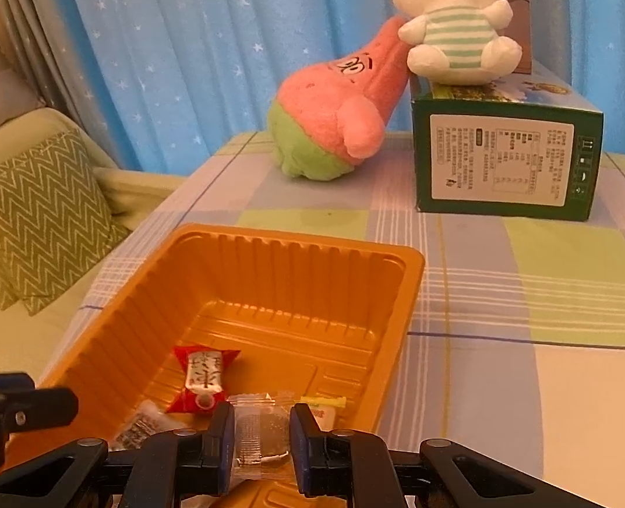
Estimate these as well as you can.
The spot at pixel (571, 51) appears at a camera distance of 21.6 in.
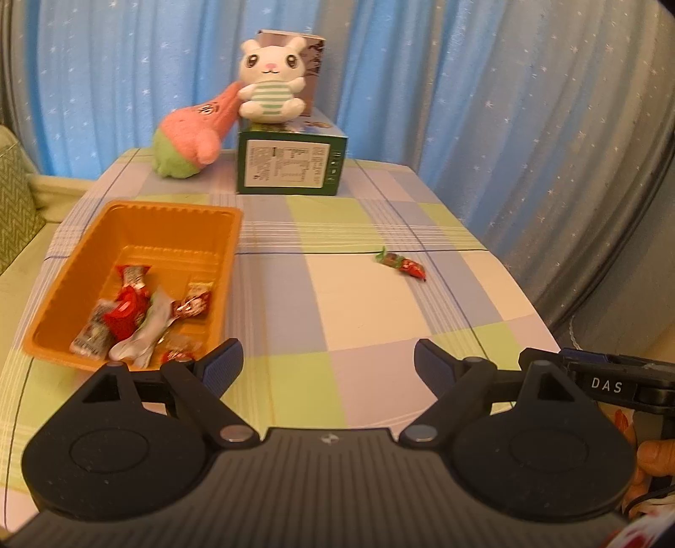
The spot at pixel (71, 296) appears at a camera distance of 10.9 in.
